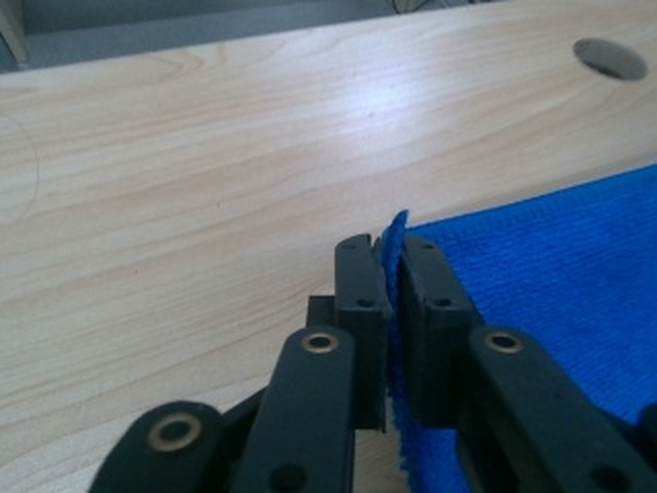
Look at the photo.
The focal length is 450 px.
Prompt: Taking depth into account, what's the distance between pixel (196, 134) and the blue cloth at (621, 298)? Report lengths in cm.
Response: 19.7 cm.

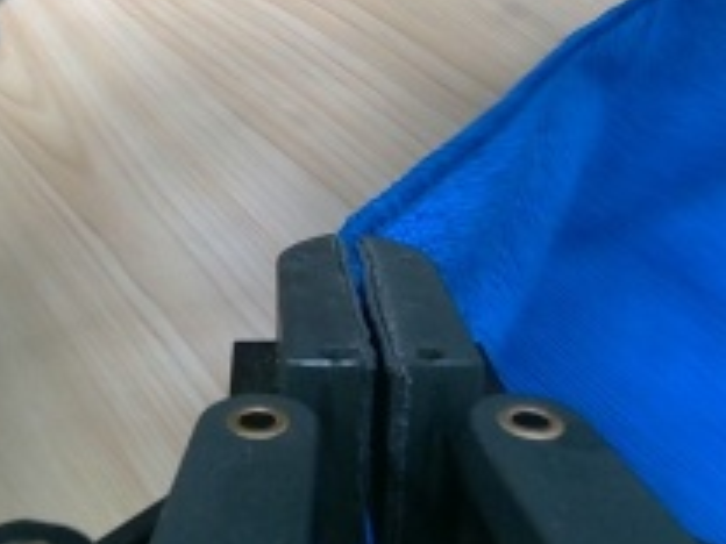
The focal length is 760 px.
Prompt: Taking depth into account, what's the distance between pixel (102, 462) and pixel (364, 486)? Report lengths in cm.
Response: 12.4 cm.

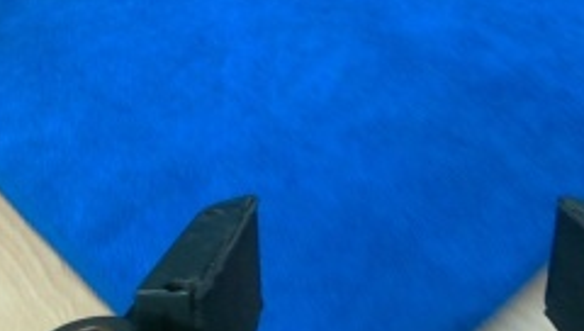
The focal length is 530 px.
Prompt: Taking depth into account, what's the distance between pixel (463, 132) and the blue cloth at (356, 91)? Report lengths in cm.
Response: 4.6 cm.

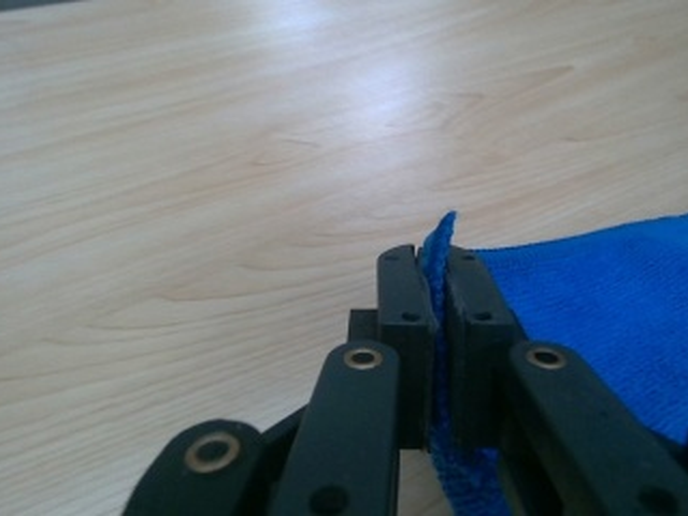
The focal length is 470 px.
Prompt: Taking depth into account, what's the distance between pixel (233, 347) and pixel (334, 138)? Report lengths in cm.
Response: 11.4 cm.

